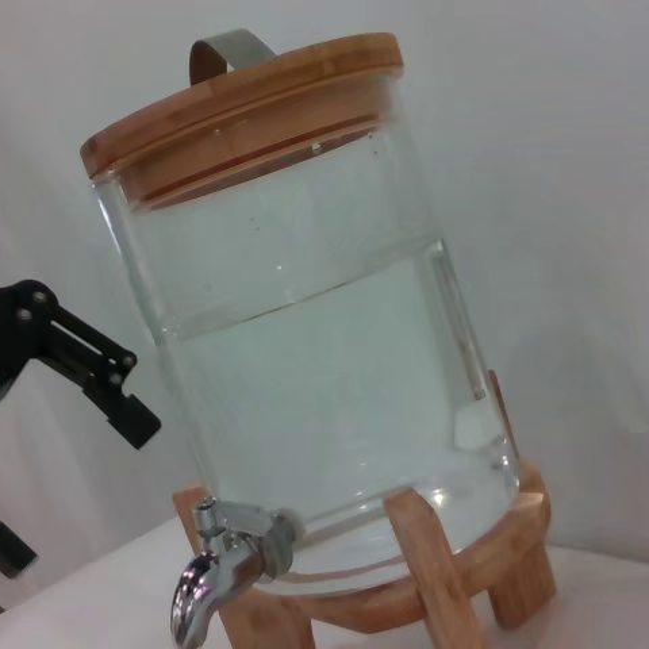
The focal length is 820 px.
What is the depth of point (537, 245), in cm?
49.7
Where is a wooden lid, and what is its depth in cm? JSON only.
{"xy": [198, 108], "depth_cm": 33.3}
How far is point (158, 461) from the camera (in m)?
1.04
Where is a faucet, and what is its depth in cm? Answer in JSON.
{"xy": [246, 540], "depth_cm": 36.8}
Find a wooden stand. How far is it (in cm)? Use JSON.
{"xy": [505, 564], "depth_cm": 36.5}
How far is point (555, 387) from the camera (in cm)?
52.5
